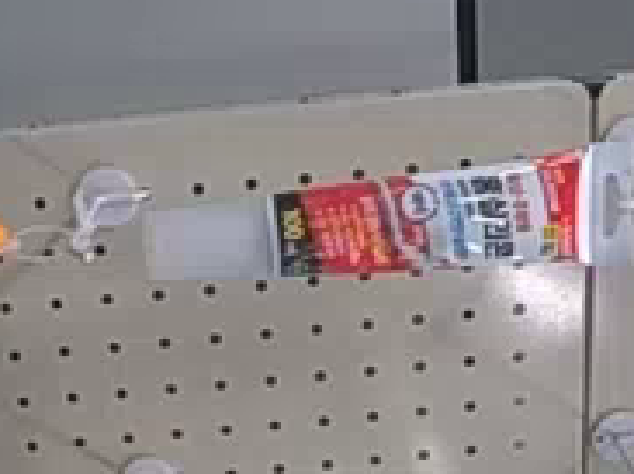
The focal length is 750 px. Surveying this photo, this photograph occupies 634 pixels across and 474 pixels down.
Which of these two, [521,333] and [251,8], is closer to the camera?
[251,8]

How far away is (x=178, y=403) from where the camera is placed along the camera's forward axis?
1.420ft

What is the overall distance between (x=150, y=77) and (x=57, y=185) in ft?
0.260

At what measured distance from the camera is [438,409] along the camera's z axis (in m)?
0.449

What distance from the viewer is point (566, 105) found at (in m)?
0.412

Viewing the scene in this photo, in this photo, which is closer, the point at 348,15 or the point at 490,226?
the point at 490,226

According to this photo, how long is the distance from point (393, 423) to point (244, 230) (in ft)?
0.639

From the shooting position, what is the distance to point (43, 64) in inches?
16.03

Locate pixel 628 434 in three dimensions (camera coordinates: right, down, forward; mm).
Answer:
(184, 118, 462)

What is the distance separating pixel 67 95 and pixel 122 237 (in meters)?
0.087

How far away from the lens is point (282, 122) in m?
0.400

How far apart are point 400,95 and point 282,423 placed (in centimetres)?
20.0

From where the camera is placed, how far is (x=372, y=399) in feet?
1.455

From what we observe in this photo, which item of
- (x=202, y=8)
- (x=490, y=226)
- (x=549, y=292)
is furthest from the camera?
(x=549, y=292)

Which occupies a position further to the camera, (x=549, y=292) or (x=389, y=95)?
(x=549, y=292)

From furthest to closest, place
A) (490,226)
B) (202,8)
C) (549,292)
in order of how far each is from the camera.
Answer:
1. (549,292)
2. (202,8)
3. (490,226)

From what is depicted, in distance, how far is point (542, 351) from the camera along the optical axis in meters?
0.446

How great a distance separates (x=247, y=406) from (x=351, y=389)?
6.1cm

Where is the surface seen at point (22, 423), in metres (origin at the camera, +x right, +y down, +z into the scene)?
(-0.173, 0.110, 0.428)

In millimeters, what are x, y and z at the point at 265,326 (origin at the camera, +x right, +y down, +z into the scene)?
(-31, 51, 426)

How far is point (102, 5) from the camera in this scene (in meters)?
0.403

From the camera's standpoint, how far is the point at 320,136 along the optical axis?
403 mm

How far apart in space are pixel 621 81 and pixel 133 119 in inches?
10.24
